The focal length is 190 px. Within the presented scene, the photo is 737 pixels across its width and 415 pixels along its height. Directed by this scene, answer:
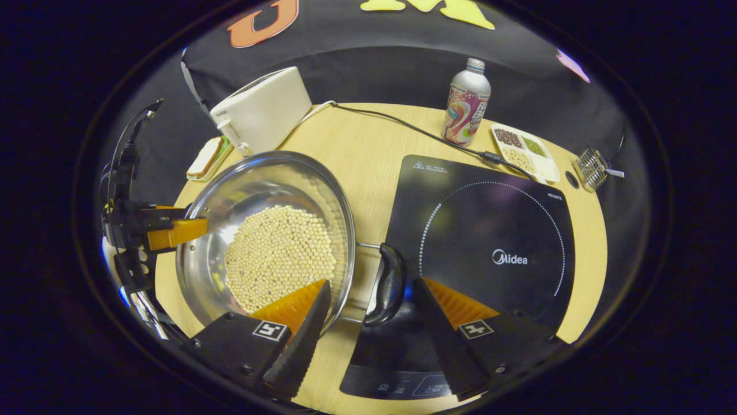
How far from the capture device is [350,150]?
0.33m

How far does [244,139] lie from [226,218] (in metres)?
0.18

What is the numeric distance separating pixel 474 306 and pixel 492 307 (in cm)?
8.5

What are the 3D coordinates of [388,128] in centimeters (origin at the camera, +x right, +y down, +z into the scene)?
(4.0, -20.0, 35.3)

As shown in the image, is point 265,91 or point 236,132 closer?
point 265,91

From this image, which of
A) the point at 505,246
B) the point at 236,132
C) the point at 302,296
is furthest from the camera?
the point at 236,132

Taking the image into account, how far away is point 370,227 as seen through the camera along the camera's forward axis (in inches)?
9.62

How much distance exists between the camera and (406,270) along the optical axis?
16.9 centimetres

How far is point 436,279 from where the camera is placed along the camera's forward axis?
0.16 meters

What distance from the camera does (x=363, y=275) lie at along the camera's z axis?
0.21 meters

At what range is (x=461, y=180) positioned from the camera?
21.5 centimetres

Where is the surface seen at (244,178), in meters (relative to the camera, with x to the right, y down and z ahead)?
(-0.174, -0.055, 0.214)

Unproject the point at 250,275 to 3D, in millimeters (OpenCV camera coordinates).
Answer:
(-160, 95, 199)

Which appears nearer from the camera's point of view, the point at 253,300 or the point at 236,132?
the point at 253,300

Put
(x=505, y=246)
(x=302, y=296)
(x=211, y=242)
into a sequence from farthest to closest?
(x=211, y=242) > (x=505, y=246) > (x=302, y=296)

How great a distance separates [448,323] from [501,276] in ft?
0.39

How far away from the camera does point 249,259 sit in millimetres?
211

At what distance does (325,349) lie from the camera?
0.16m

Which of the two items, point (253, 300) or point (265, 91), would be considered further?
point (265, 91)

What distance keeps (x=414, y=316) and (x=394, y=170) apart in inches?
9.37

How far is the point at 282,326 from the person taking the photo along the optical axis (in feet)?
0.22

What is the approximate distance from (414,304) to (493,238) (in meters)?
0.12

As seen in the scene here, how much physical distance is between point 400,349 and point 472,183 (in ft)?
0.75
